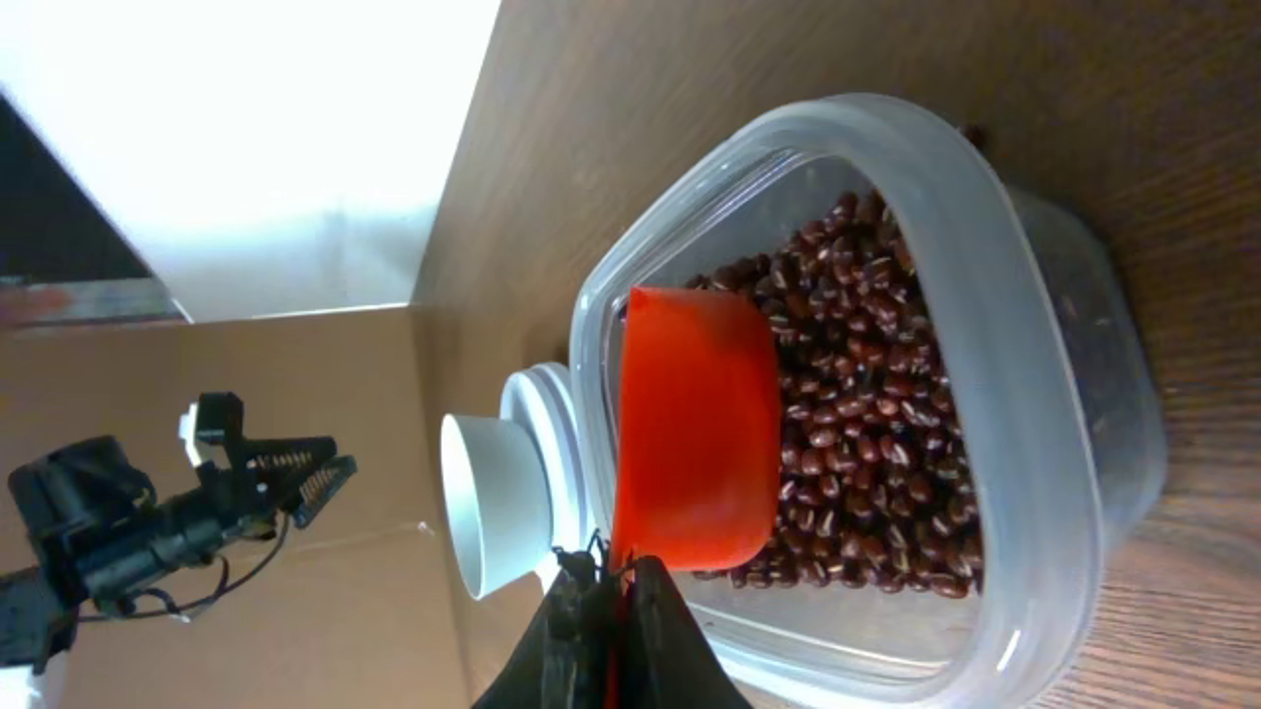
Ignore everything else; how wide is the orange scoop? Somewhere near 3 cm.
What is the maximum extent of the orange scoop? Approximately 5 cm.
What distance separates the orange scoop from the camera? I'd say 12 cm.
